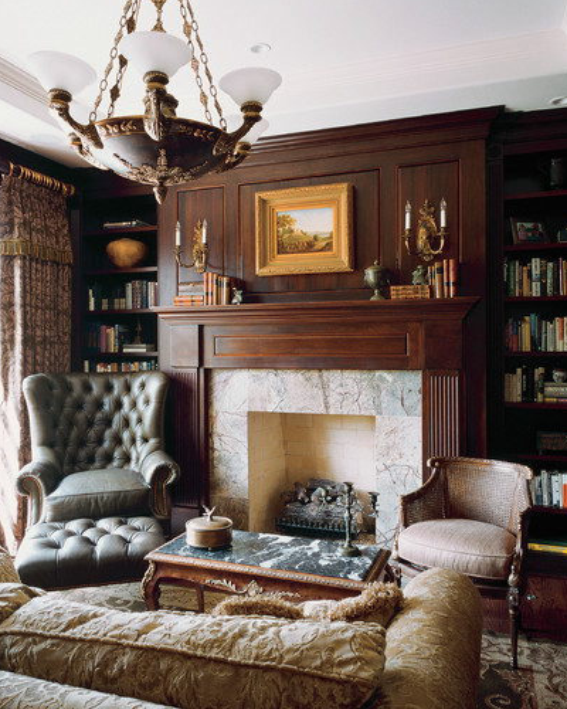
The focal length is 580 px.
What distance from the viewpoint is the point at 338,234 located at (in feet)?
12.4

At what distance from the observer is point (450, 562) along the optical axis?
2.56 metres

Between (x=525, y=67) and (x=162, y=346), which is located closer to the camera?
(x=525, y=67)

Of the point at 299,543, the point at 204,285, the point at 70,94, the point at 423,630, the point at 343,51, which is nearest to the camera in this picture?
the point at 423,630

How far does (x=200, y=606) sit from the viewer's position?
2.68 meters

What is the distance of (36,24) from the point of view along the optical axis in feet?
9.42

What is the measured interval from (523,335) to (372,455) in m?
1.34

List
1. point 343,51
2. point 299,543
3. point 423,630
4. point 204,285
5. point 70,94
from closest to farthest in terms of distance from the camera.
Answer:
point 423,630 < point 70,94 < point 299,543 < point 343,51 < point 204,285

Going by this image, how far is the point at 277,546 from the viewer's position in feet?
8.48

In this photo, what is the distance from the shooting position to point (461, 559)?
253 centimetres

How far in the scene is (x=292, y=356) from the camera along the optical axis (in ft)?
12.5

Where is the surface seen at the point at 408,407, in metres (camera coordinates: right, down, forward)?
(0.77, 0.33, 3.55)

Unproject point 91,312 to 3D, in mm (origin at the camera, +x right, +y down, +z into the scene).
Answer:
(-1494, -322, 4542)

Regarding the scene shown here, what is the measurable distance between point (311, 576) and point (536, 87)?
2.74 meters

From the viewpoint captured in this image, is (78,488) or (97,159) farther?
(78,488)

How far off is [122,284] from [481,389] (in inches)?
117

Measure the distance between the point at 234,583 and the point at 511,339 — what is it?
2.25 meters

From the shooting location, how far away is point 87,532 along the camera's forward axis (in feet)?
9.59

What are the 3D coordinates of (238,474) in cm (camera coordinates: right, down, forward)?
(-31, 83, 397)

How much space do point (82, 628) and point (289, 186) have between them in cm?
339

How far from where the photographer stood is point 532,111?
3457 millimetres

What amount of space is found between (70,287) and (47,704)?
3.96 metres
